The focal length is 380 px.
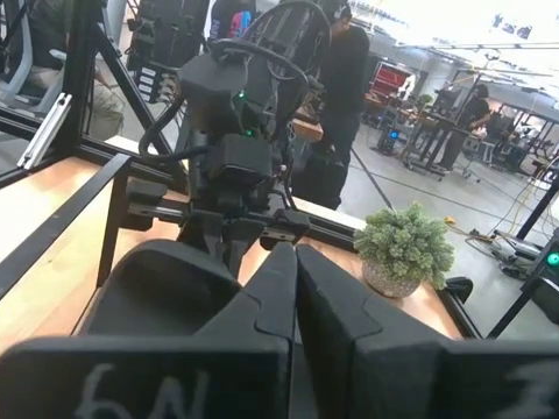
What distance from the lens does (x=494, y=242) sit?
371.5 centimetres

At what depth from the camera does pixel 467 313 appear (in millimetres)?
608

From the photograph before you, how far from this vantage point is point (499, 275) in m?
3.31

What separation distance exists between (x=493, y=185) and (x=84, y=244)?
4.82 metres

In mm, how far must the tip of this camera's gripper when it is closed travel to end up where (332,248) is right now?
601

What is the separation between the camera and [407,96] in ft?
15.02

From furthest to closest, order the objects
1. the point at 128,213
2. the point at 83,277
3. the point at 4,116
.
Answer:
the point at 4,116, the point at 83,277, the point at 128,213

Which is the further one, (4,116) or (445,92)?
(445,92)

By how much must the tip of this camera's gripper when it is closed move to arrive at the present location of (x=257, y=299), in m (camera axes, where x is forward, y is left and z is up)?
(-0.040, 0.008, 0.001)

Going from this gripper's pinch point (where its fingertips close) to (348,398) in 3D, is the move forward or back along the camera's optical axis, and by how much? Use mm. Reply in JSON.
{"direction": "back", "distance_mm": 48}

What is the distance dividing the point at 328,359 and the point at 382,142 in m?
4.96

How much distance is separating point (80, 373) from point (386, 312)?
5.0 centimetres

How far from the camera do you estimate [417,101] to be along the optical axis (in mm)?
4569

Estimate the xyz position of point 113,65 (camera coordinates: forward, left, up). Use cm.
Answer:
(62.5, 28.8, 25.0)

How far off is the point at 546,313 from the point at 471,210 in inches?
57.18

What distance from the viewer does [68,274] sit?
408 millimetres

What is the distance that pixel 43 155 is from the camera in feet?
2.08

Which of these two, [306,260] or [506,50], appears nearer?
[306,260]

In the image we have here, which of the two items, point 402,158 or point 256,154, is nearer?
point 256,154

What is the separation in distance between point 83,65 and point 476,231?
12.762 ft

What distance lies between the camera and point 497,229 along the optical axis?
12.590ft

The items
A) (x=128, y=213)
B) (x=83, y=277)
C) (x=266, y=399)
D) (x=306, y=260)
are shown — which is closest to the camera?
(x=266, y=399)

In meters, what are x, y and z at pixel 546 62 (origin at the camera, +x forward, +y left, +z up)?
(4.123, -2.869, 1.586)

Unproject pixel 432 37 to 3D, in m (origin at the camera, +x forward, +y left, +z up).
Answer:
(4.349, -1.757, 1.978)

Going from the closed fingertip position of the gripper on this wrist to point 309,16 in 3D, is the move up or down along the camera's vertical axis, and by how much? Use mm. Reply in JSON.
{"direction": "up", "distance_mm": 258}

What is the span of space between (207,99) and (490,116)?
16.004 ft

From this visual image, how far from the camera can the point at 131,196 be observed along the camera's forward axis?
0.31 m
